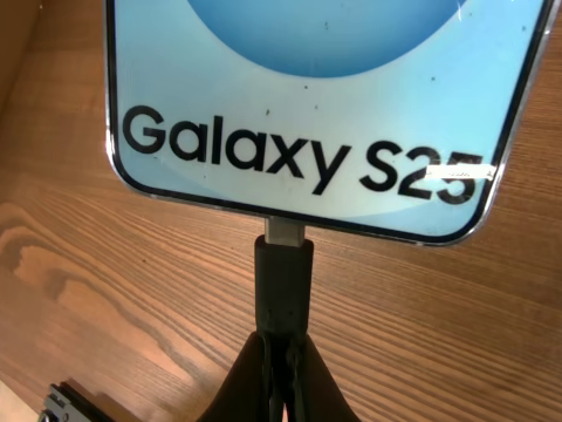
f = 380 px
[request] What's the depth to the point at (86, 157)?
(1) 56.0 cm (2) 81.8 cm (3) 38.3 cm
[reply] 1
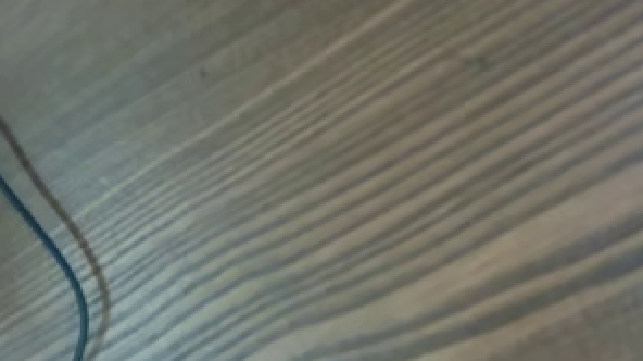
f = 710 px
[request] What's the depth to the point at (181, 192)?
(1) 33.2 cm (2) 17.9 cm (3) 61.6 cm
[reply] 1
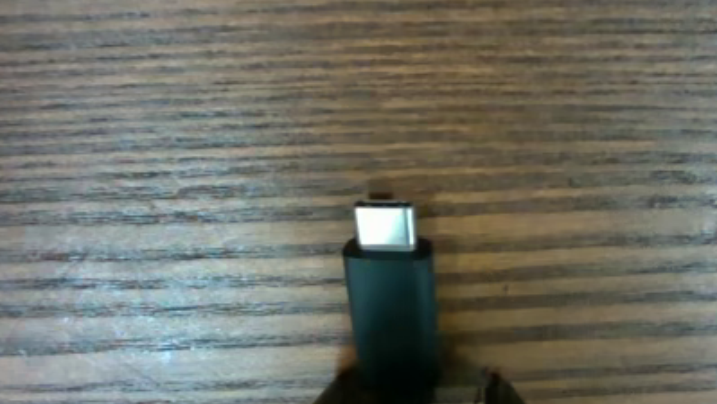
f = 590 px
[request] What's the depth to the point at (238, 103)?
(1) 5.4 cm (2) 3.8 cm (3) 7.7 cm (4) 11.0 cm
[reply] 3
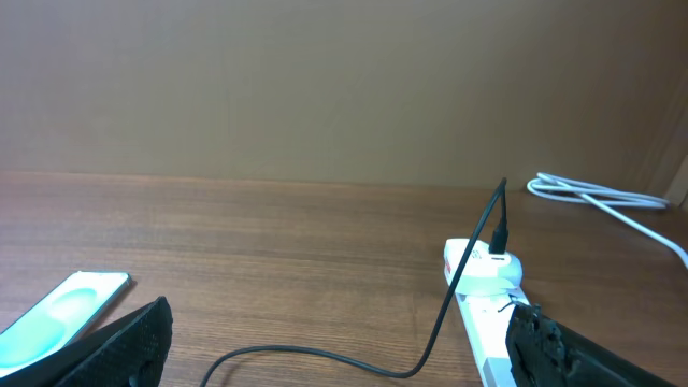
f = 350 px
[request] What's the depth to the point at (453, 157)?
(1) 28.2 cm (2) 61.4 cm
[reply] 2
